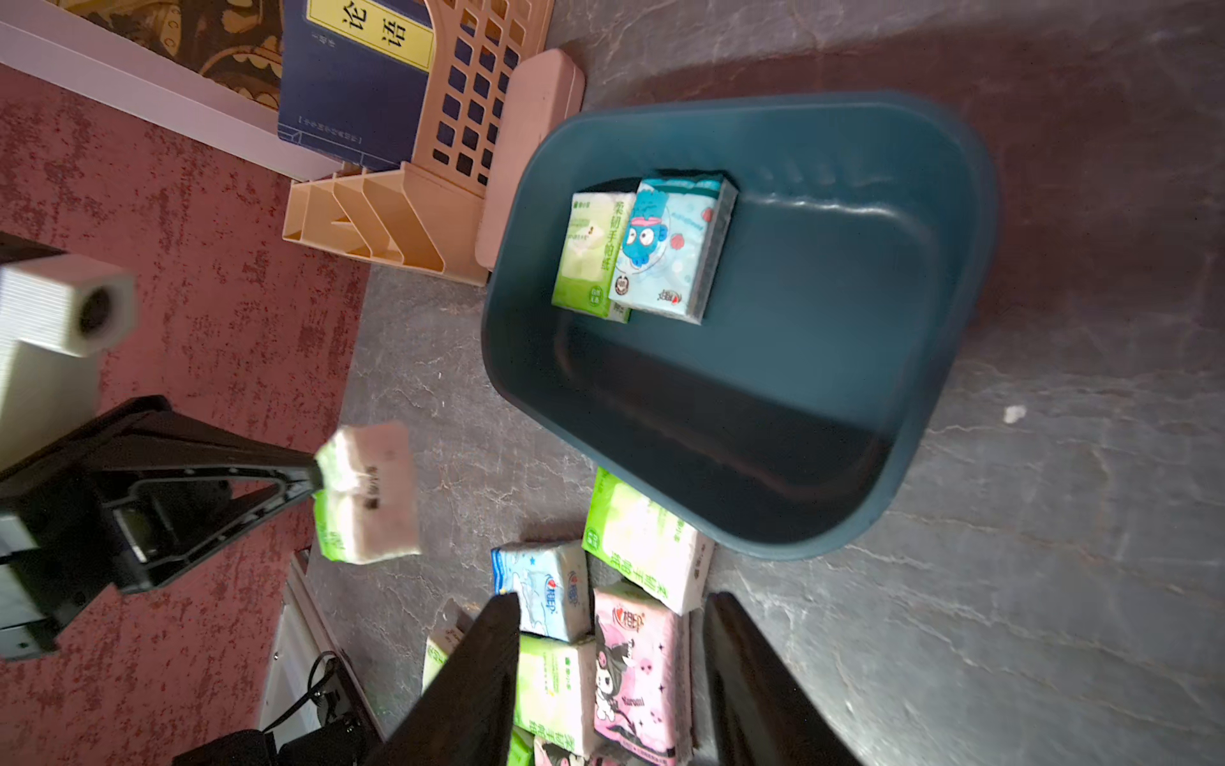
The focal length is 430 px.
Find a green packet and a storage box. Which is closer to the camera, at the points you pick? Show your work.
Green packet: pixel (594, 256), depth ~ 27.3 cm
Storage box: pixel (929, 265), depth ~ 18.4 cm
Depths: 18.4 < 27.3
Closer: storage box
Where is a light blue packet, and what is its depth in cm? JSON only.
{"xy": [677, 244], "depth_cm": 23.6}
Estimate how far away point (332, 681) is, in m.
0.495
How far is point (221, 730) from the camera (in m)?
0.642
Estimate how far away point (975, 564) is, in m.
0.169
